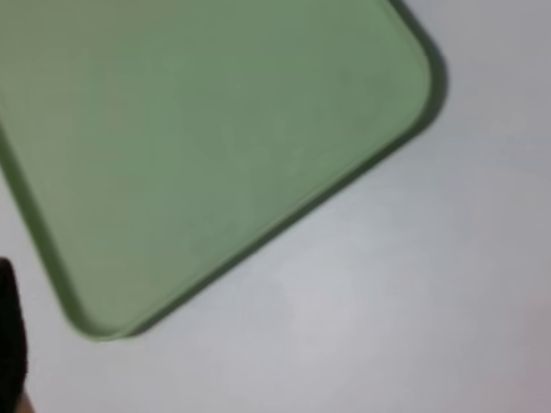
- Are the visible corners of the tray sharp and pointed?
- No, they are rounded.
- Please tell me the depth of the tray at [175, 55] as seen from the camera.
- Somewhere near 47 centimeters.
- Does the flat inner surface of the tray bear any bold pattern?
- No, the inner surface of the tray appears plain, without any bold pattern.
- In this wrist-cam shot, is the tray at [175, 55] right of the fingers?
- no
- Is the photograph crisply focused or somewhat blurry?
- Somewhat blurry.
